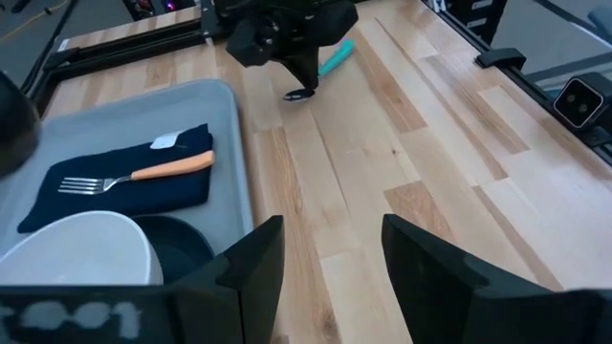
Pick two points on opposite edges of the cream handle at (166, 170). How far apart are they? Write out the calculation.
Actual span ≈ 11.0 cm
Edges: (133, 180), (214, 157)
Span in pixels = √((214 − 133)² + (180 − 157)²) = 84 px
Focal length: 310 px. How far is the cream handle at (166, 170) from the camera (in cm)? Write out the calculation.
Distance from the camera = focal length × actual span / span in pixels = 310 × 11.0 / 84 = 40.6 cm
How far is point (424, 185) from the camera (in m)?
0.344
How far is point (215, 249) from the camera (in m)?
0.328
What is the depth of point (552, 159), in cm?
34.2
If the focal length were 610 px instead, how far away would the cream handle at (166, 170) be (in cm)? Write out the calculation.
Distance from the camera = focal length × actual span / span in pixels = 610 × 11.0 / 84 = 79.9 cm
